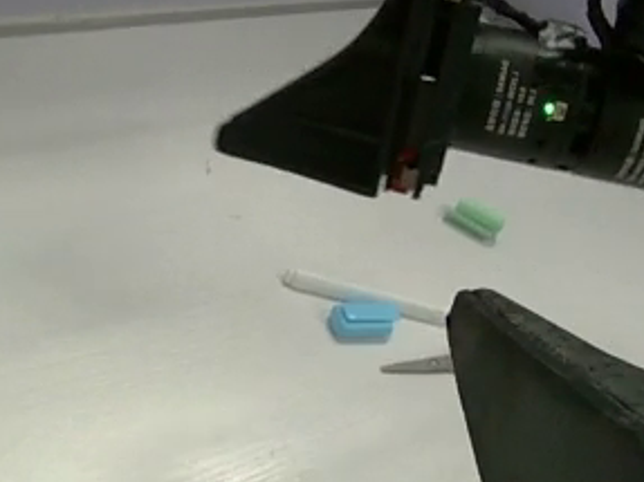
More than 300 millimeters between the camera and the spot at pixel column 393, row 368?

Yep.

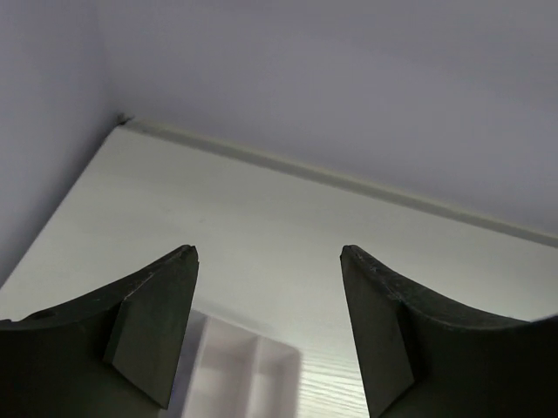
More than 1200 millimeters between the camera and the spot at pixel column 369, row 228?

Nope.

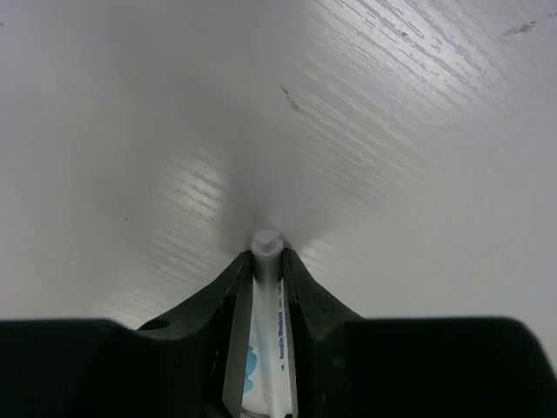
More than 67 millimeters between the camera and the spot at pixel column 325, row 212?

Yep.

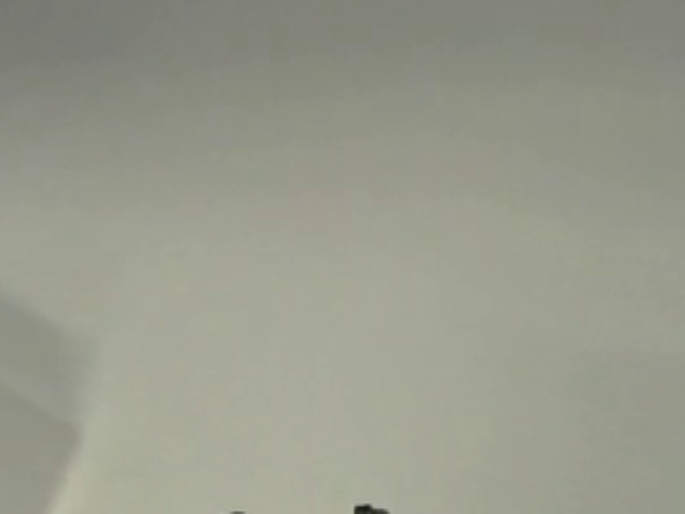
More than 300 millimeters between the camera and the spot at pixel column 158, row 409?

Yep.

